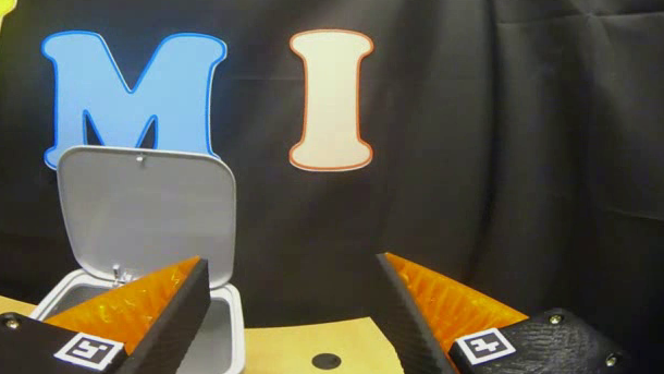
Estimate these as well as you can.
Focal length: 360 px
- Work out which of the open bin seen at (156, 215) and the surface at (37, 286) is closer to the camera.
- the open bin seen at (156, 215)
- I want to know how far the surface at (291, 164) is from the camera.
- 65.2 cm
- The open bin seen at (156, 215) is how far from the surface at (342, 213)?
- 41.7 cm
